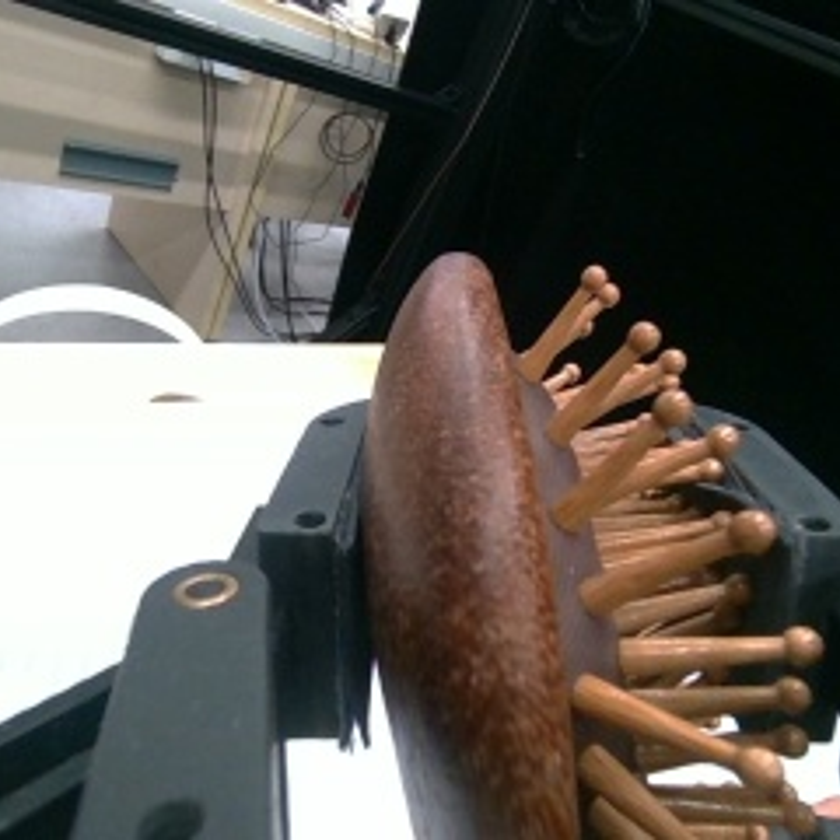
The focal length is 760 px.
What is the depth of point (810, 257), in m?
1.178
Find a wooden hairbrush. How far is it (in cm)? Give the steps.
Location: (600, 659)
Edge pixels: (365, 547), (768, 547)
Span in the image = 768 - 365 = 403 px
Real span ~ 4.4 cm
Distance = focal length * real span / span in the image = 760 * 4.4 / 403 = 8.3 cm
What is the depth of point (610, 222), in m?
1.433
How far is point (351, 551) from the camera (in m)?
0.085
